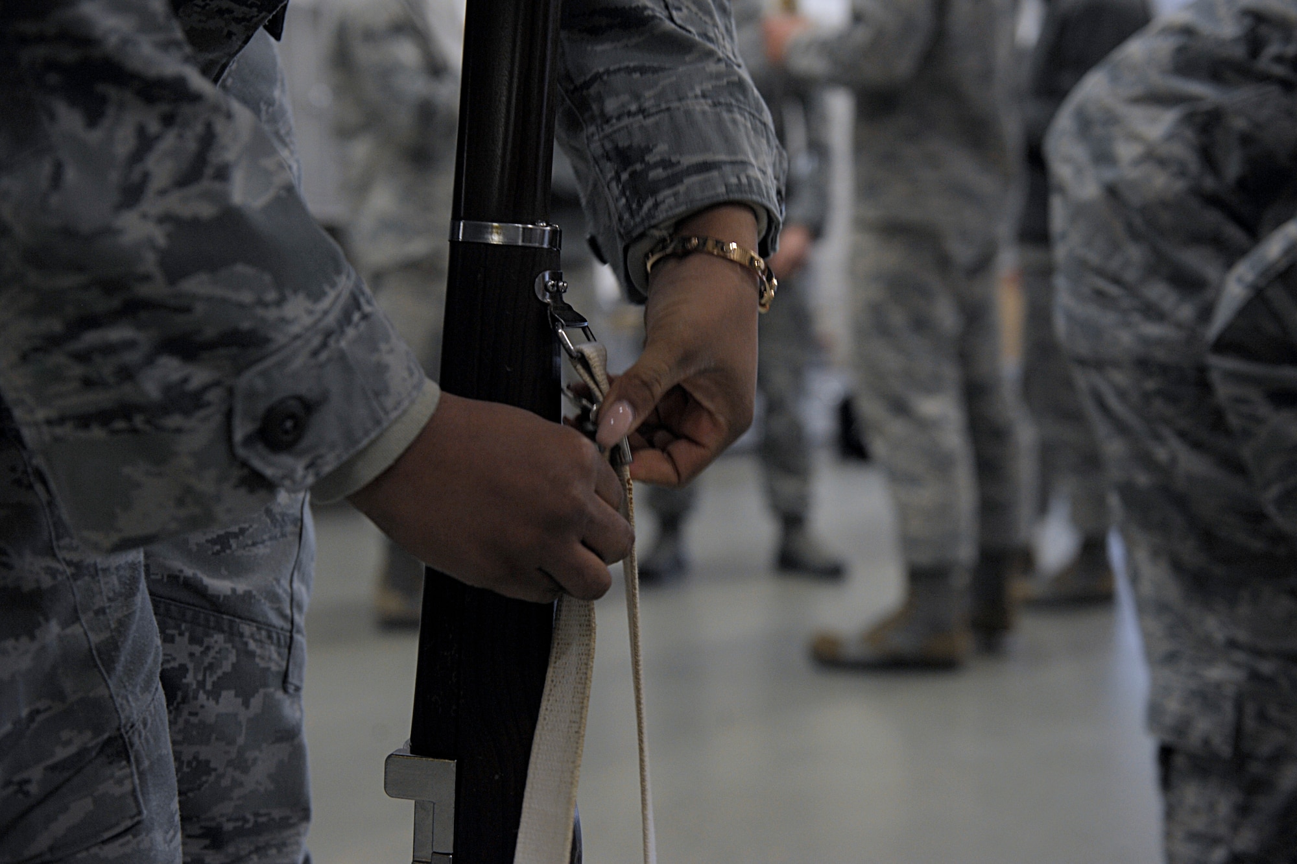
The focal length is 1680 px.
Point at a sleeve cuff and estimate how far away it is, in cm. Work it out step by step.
Location: (379, 449)
Opposite edges: (320, 502), (440, 393)
Span in the image = √((440 − 320)² + (502 − 393)²) = 162 px
Physical span ≈ 8.7 cm
Depth = focal length × physical span ÷ span in the image = 1680 × 8.7 ÷ 162 = 90.2 cm
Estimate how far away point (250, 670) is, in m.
1.105
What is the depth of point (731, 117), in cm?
106.9
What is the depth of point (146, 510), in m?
0.890
